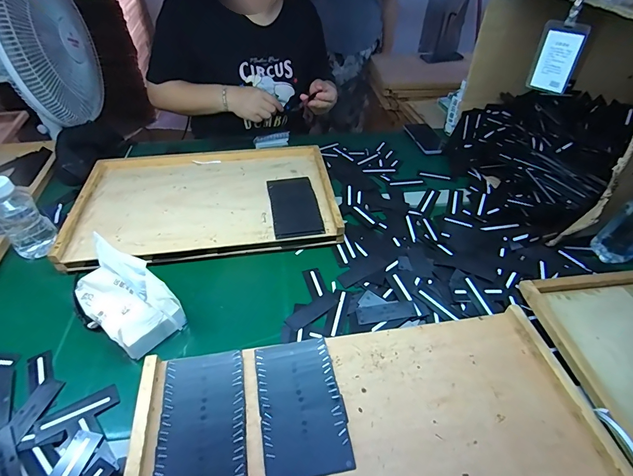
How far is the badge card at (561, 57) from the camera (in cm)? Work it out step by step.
Opposite edges: (577, 23), (554, 93)
Real size ≈ 12.0 cm
Size in pixels = √((577 - 554)² + (93 - 23)²) = 74 px
Focal length ≈ 360 px
Depth = focal length × real size / size in pixels = 360 × 12.0 / 74 = 58.4 cm
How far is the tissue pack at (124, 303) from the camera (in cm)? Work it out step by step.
Opposite edges: (94, 241), (186, 321)
Real size ≈ 17.7 cm
Size in pixels = √((186 - 94)² + (321 - 241)²) = 122 px
Depth = focal length × real size / size in pixels = 360 × 17.7 / 122 = 52.2 cm
